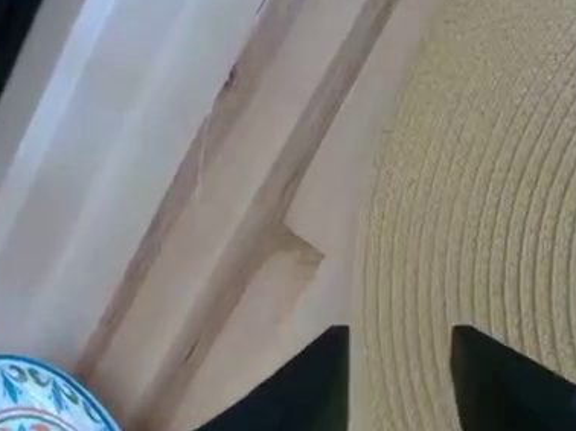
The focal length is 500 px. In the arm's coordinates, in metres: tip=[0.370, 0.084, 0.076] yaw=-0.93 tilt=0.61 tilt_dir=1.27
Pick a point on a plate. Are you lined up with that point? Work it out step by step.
Plate: pixel (5, 398)
Where the gripper would land if lowered straight down: (456, 350)
Offset right in the picture ≈ -0.227 m
Offset up in the picture ≈ -0.025 m
Picture right, in the arm's axes = (cos(yaw), sin(yaw)) = (cos(-0.93), sin(-0.93)) = (0.598, -0.802)
Picture up, in the arm's axes = (-sin(yaw), cos(yaw)) = (0.802, 0.598)
Move = offset right × picture right + offset up × picture up = -0.227 × (0.598, -0.802) + (-0.025) × (0.802, 0.598) = (-0.156, 0.167) m
New position = tip + move = (0.370, 0.084) + (-0.156, 0.167) = (0.214, 0.251) m
Distance to move = √((-0.156)² + 0.167²) = 0.229 m
Lined up (within 0.02 m)? 0.229 ≥ 0.02, so no
